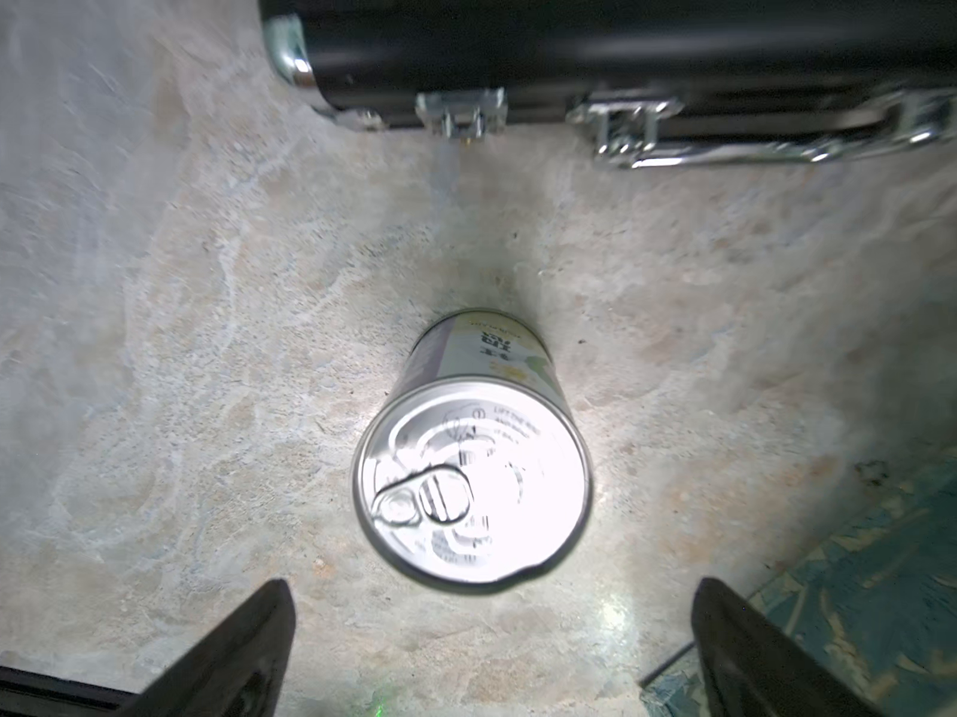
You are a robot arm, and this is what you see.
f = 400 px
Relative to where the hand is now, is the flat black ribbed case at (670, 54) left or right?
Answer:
right
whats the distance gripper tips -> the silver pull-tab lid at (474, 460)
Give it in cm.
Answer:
3.6
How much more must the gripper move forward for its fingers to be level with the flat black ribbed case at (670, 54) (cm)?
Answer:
6.7
